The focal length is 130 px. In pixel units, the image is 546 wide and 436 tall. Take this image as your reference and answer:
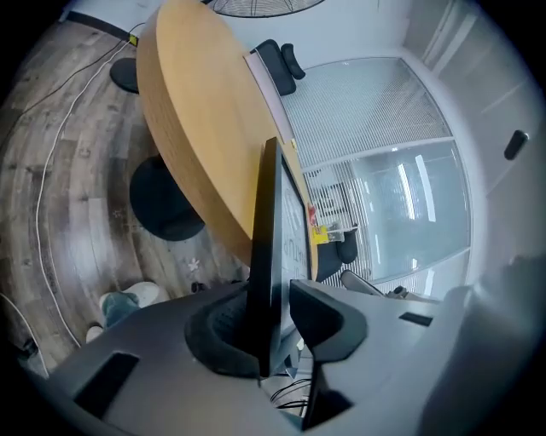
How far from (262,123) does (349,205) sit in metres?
0.968

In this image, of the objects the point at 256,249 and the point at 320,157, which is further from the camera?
the point at 320,157

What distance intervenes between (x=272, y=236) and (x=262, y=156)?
0.098 m

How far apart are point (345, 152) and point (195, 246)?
1.307m

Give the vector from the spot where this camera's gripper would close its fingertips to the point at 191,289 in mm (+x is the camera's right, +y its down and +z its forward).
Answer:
(-529, 403, 563)

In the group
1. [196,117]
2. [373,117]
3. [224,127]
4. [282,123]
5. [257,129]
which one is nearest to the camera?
[196,117]

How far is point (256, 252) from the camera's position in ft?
0.281

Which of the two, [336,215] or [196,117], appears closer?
[196,117]

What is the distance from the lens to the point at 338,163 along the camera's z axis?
914 millimetres

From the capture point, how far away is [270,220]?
0.309ft

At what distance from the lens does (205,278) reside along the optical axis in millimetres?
799

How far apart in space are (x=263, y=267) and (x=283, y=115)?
14.51 inches

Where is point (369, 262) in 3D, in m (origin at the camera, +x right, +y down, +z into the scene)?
(0.800, 0.379, 0.897)

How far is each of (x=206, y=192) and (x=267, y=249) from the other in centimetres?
5.2

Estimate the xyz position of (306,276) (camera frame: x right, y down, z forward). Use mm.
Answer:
(46, 82, 167)

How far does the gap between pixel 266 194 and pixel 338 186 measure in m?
1.004

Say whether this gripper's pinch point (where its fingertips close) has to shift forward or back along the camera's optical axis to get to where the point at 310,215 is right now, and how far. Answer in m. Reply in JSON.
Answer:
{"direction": "forward", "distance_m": 0.414}

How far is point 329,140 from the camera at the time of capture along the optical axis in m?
0.890

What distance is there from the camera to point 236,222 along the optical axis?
0.244ft

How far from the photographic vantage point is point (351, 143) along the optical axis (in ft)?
2.750

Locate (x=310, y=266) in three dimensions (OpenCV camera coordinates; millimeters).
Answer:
(57, 76, 190)

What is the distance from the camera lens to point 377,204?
849 millimetres

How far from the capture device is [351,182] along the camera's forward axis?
0.902 m

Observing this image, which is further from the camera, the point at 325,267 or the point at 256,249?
the point at 325,267

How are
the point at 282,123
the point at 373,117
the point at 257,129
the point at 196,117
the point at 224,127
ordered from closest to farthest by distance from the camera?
the point at 196,117 → the point at 224,127 → the point at 257,129 → the point at 282,123 → the point at 373,117

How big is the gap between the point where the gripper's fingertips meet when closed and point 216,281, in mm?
985

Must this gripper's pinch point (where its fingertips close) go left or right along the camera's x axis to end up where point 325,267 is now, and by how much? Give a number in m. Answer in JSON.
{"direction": "right", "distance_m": 0.350}
